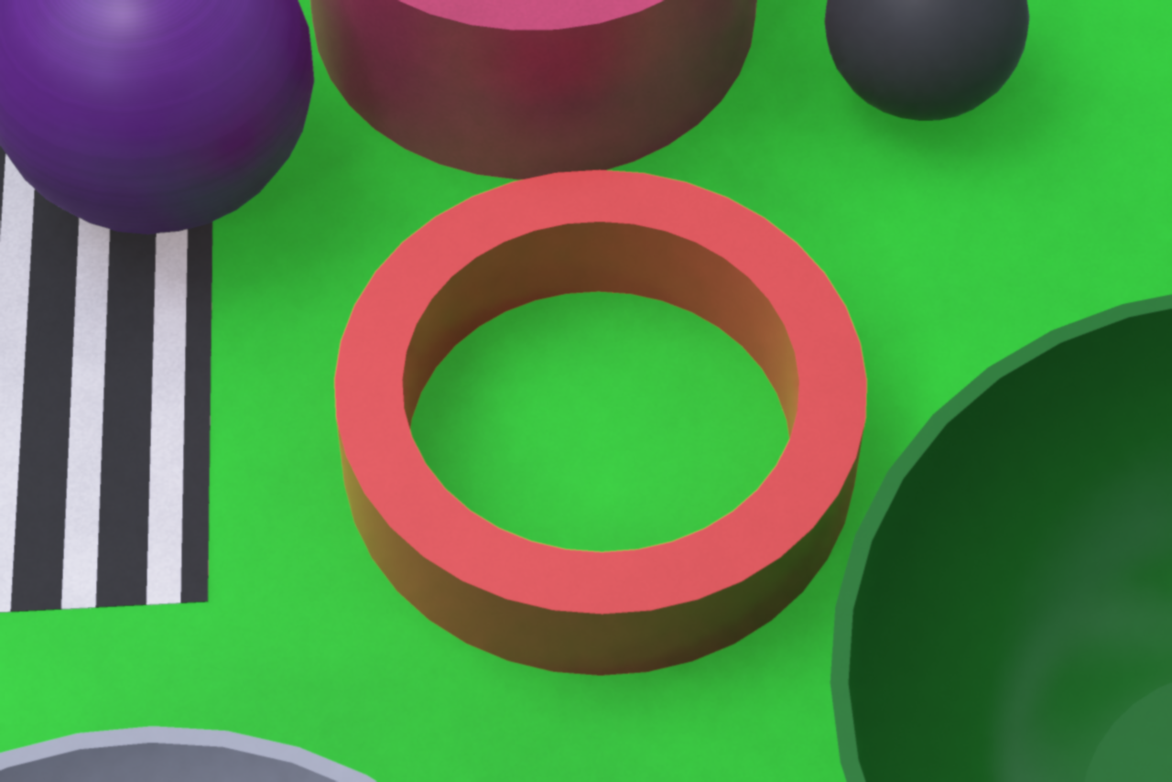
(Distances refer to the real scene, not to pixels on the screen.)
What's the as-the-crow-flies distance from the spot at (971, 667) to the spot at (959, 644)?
My estimate is 0.005m.
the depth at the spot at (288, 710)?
Approximately 0.524m.
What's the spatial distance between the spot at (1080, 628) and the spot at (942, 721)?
Approximately 0.039m.
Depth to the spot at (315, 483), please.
Maybe 0.551m.
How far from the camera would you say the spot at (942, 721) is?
Approximately 0.501m.
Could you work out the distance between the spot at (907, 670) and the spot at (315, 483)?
About 0.127m, straight-line.
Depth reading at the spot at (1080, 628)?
0.524m from the camera.
